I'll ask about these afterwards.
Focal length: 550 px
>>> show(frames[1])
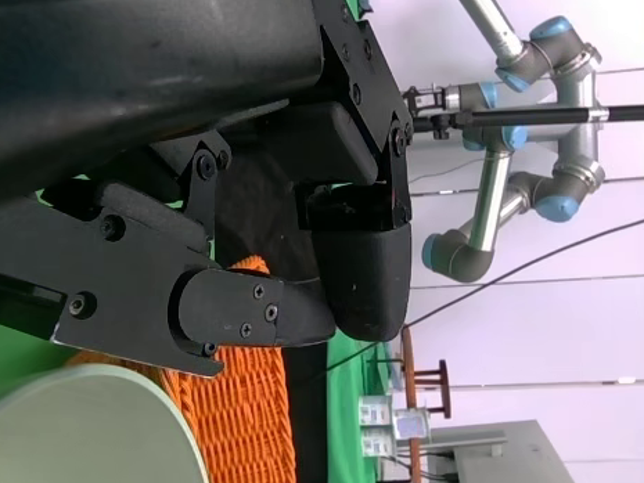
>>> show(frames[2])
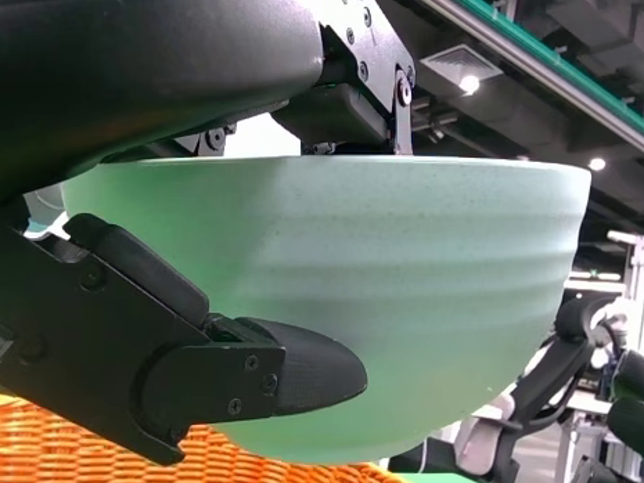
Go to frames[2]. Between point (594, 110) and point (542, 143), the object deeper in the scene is point (542, 143).
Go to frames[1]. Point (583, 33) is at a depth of 2.0 meters.
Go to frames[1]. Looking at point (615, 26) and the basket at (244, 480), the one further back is point (615, 26).
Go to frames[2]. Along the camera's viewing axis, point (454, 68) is 4.6 meters out.
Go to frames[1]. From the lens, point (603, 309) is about 2.1 meters away.
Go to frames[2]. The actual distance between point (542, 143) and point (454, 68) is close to 1.4 meters.
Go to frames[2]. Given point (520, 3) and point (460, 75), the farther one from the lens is point (460, 75).
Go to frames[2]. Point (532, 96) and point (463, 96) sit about 0.7 meters from each other.
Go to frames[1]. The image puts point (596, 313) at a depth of 2.1 meters.
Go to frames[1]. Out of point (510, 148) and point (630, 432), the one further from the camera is point (630, 432).
